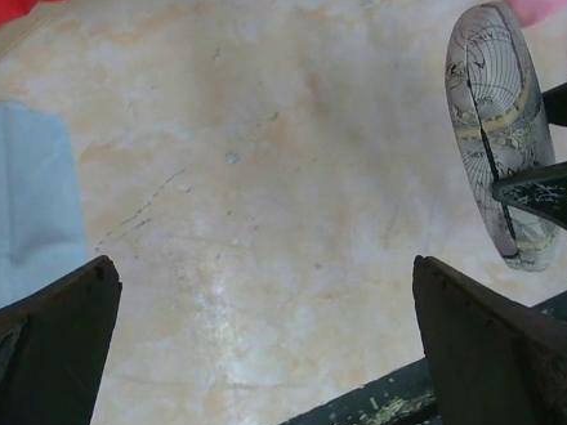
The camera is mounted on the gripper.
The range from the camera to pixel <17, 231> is 242 mm.
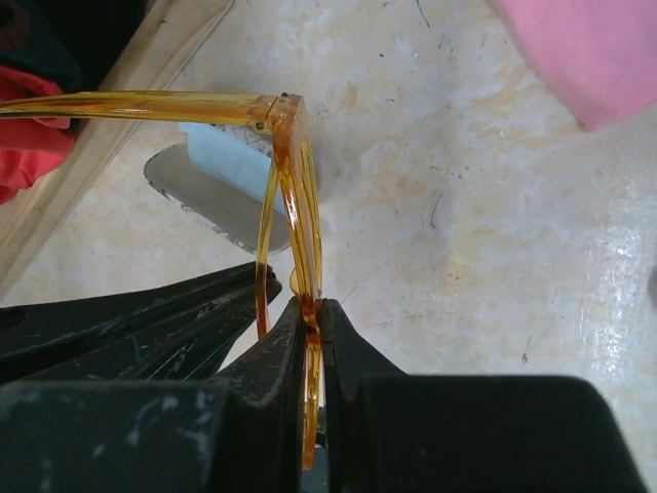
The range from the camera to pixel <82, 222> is 485 mm.
